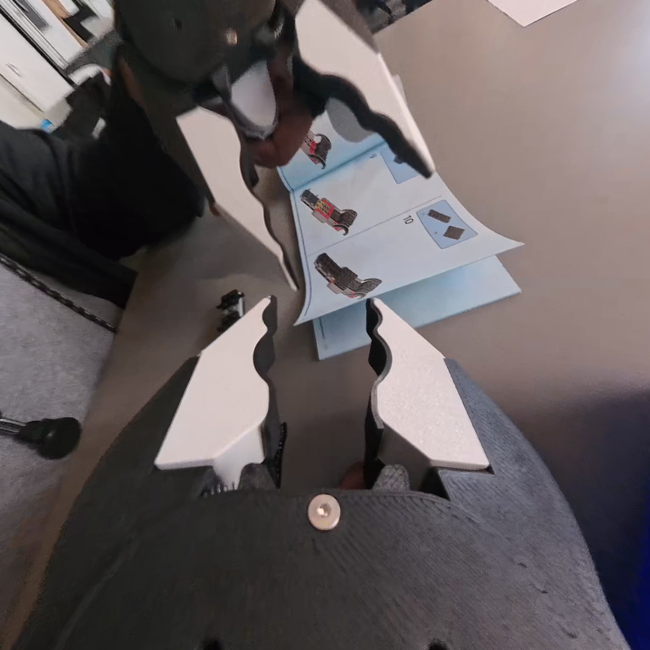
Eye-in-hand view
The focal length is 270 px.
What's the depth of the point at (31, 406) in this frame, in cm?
It's about 22.2cm away.
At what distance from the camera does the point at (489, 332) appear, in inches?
About 6.0in from the camera.
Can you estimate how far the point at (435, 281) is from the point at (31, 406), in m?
About 0.328m, straight-line.
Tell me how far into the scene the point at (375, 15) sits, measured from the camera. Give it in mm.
2539mm, roughly.
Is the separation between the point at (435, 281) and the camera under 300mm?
yes
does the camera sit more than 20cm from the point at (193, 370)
no
